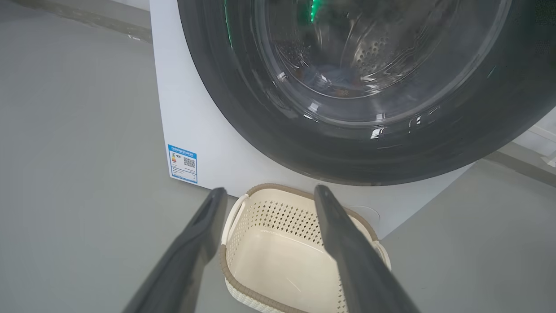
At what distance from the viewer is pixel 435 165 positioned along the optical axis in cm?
33.9

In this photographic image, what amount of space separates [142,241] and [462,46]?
626 millimetres

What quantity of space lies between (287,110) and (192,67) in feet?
0.545

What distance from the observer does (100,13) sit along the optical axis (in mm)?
952

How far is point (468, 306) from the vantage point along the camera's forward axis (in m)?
0.510

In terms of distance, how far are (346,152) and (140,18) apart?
1.204 m

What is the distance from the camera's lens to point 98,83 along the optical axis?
741 mm

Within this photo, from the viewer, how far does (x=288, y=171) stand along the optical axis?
0.465 meters

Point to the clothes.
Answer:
(330, 80)

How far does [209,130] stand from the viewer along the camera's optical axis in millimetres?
427

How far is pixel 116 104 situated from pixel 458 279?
1.123m

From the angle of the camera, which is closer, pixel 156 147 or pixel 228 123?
pixel 228 123

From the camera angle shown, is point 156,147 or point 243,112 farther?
point 156,147

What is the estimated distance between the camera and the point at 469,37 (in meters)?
0.260

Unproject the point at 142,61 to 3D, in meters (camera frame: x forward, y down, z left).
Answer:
(0.913, -0.405, 0.581)

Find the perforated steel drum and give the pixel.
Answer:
(375, 50)

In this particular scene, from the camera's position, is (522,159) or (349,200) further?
(522,159)

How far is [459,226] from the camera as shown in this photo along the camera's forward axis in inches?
27.41

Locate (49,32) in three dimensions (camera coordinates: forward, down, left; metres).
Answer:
(0.878, -0.540, 0.996)

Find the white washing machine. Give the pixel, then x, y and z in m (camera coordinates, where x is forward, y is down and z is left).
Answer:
(187, 109), at (0.401, -0.086, 0.167)
